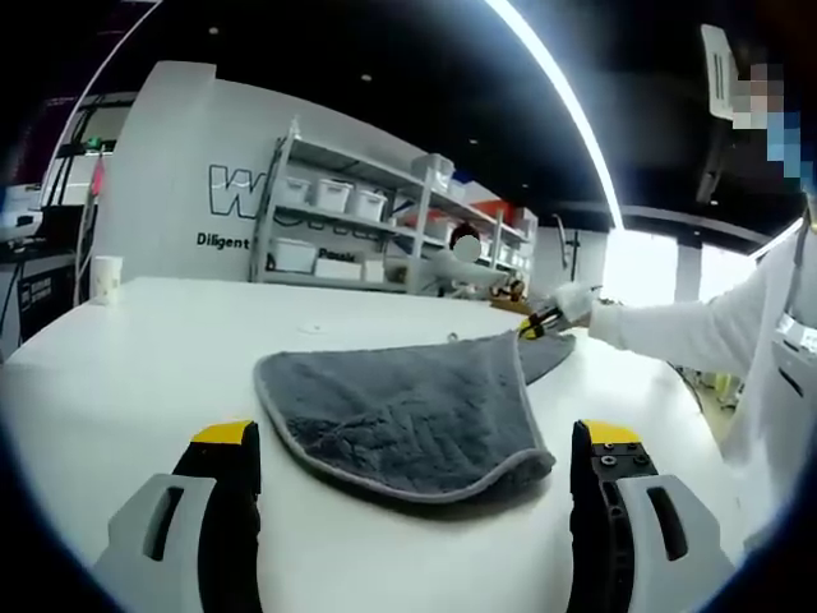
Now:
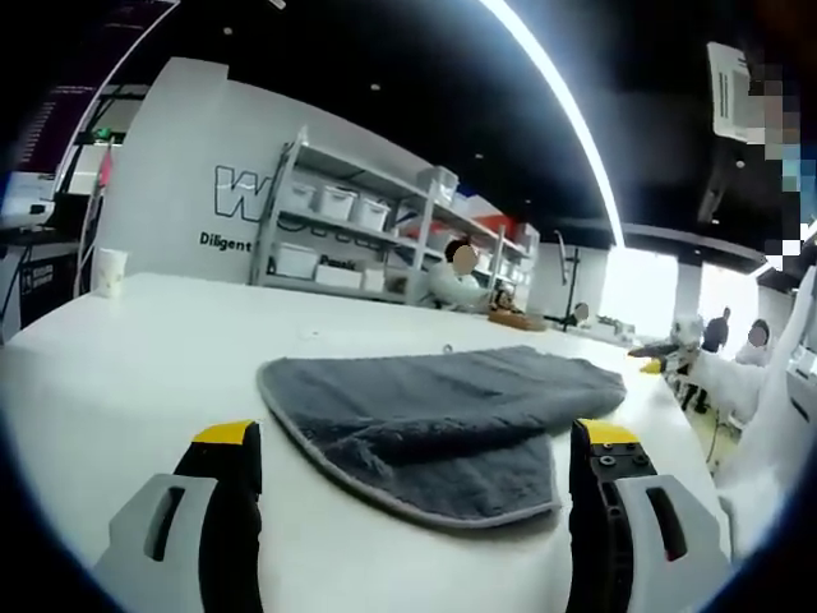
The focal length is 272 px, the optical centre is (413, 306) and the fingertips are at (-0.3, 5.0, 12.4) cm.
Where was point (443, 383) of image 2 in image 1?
[447, 372]
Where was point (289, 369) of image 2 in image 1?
[287, 363]
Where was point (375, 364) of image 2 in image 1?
[376, 355]
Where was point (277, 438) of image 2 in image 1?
[273, 437]
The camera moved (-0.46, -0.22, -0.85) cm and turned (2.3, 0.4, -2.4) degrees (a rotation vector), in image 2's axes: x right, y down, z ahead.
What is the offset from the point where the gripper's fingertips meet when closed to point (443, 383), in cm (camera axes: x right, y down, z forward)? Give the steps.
Match in image 1: (447, 372)
Lens distortion: small
Without the rotation = (447, 372) rotated by (-2.3, -0.4, 2.4) degrees = (442, 385)
Parallax in y = 385 - 383 = 2 px, too small to triangulate
Estimated depth ≈ 31.9 cm
Right of the camera ≈ 3.6 cm
Down from the camera ≈ 9.4 cm
From the fingertips = (right, down, depth) - fingertips = (3.6, 9.4, 31.9) - (-0.3, 5.0, 12.4) = (3.9, 4.4, 19.5) cm
Between the fingers? no
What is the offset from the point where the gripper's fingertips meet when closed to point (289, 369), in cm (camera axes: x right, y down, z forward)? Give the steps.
Match in image 1: (287, 363)
Lens distortion: small
Without the rotation = (287, 363) rotated by (-2.3, -0.4, 2.4) degrees = (281, 369)
Parallax in x = 281 - 289 = -8 px, too small to triangulate
Estimated depth ≈ 25.1 cm
Right of the camera ≈ -12.7 cm
Down from the camera ≈ 6.4 cm
From the fingertips = (right, down, depth) - fingertips = (-12.7, 6.4, 25.1) - (-0.3, 5.0, 12.4) = (-12.4, 1.4, 12.7) cm
Between the fingers? no
